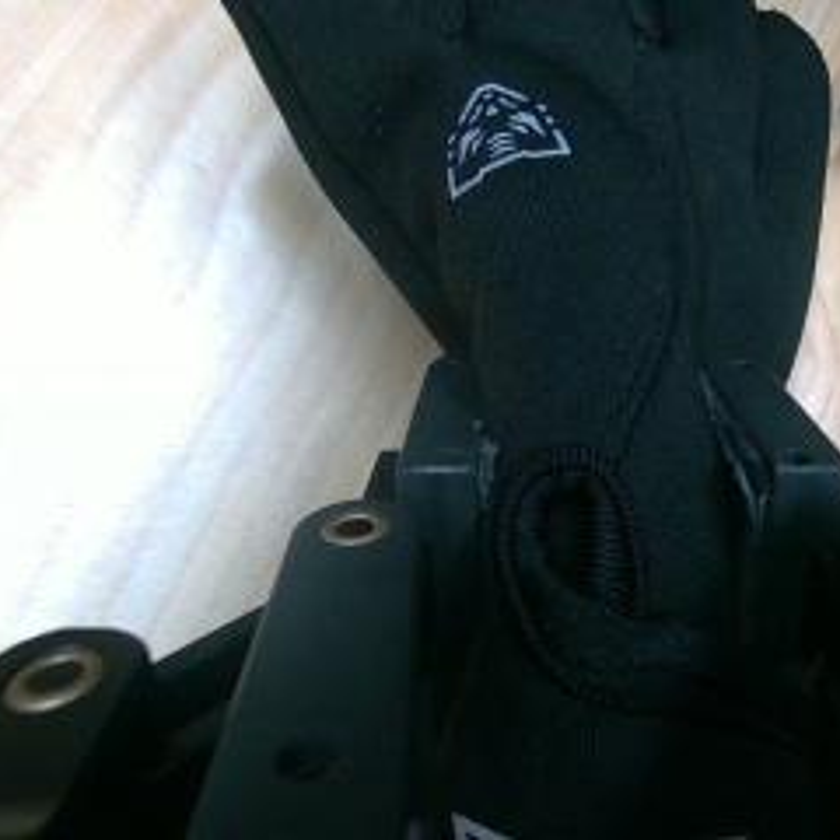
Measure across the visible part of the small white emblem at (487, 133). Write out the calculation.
Actual size: about 1.4 cm
Edges: (449, 149), (546, 110)
Size in pixels = sqrt((546 - 449)^2 + (149 - 110)^2) = 105 px
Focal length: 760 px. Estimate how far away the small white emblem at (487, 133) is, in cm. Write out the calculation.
Distance from the camera = focal length * actual size / size in pixels = 760 * 1.4 / 105 = 10.1 cm
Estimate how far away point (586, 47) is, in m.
0.110
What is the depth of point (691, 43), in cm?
12.3
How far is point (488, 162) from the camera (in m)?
0.100
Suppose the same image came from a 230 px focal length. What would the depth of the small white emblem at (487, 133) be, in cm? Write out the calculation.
Distance from the camera = focal length * actual size / size in pixels = 230 * 1.4 / 105 = 3.1 cm
